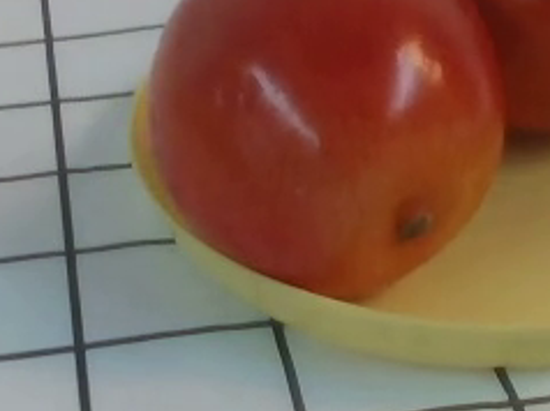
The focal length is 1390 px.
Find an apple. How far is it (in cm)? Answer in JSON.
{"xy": [326, 91], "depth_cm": 27.8}
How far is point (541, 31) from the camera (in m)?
0.33
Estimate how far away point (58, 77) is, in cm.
41.4
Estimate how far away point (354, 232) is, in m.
0.29
